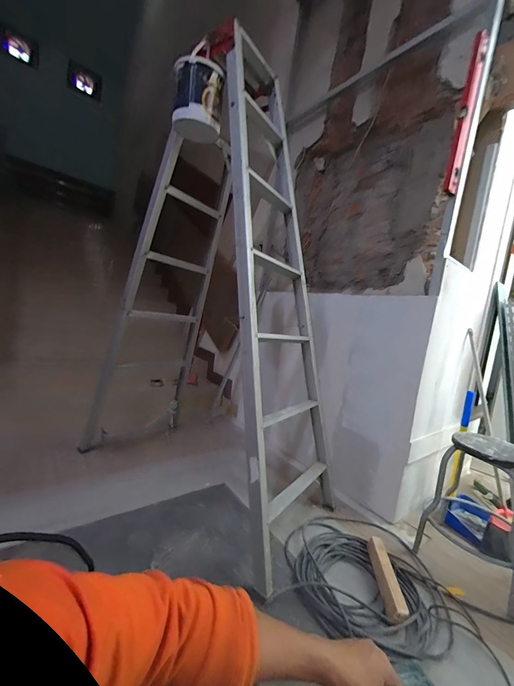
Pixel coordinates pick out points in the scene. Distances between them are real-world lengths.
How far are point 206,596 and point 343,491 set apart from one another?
1184mm

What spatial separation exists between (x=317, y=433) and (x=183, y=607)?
3.386 ft

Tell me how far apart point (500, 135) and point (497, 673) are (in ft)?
6.476

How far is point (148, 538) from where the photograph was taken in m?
1.008

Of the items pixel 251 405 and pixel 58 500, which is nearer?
pixel 251 405

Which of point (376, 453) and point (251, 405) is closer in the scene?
point (251, 405)

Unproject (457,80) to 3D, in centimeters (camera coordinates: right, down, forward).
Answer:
(88.2, -115.3, 125.3)

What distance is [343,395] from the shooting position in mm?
1491

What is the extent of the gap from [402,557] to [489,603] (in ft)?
1.036

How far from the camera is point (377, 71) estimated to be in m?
1.489

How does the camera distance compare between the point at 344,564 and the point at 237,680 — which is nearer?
the point at 237,680

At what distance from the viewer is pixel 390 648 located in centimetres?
72.2

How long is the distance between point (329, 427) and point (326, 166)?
1605 millimetres

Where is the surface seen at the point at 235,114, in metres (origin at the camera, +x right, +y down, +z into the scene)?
(-0.075, -0.796, 0.994)

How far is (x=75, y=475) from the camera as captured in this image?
126.7 cm

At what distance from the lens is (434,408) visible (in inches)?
53.08

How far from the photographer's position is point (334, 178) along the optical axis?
5.840ft

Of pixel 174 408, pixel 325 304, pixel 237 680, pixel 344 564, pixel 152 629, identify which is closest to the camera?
pixel 152 629

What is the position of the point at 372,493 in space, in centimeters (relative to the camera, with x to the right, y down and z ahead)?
(52.4, 68.6, 130.0)

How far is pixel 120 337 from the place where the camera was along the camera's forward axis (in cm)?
148.9

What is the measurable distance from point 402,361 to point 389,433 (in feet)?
1.094

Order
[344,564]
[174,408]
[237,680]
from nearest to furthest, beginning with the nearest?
1. [237,680]
2. [344,564]
3. [174,408]

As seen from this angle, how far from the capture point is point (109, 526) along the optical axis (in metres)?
1.034
